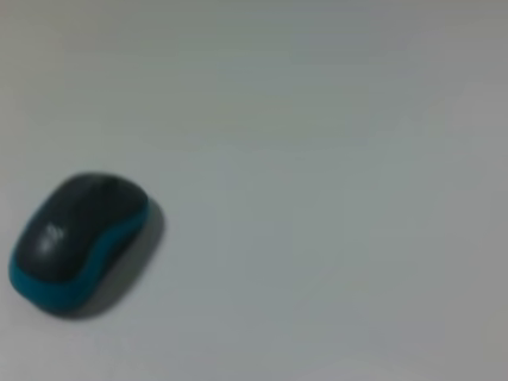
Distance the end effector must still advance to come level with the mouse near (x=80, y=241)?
25.9 centimetres from the fingertips.

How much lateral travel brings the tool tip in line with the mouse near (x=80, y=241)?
7.9 centimetres left, more or less.

